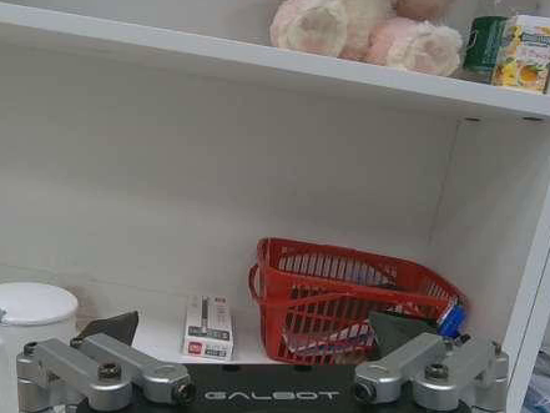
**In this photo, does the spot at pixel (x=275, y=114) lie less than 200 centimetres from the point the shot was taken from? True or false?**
true

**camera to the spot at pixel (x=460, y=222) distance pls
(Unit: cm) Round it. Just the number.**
66

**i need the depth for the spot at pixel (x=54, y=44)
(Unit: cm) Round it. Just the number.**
56

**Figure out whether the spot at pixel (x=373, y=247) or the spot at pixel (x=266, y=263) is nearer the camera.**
spot at pixel (x=266, y=263)

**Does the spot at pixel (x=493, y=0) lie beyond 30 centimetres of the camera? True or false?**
true

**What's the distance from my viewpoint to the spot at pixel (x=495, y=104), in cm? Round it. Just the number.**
47

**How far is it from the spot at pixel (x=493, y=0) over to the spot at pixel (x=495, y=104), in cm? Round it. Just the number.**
16

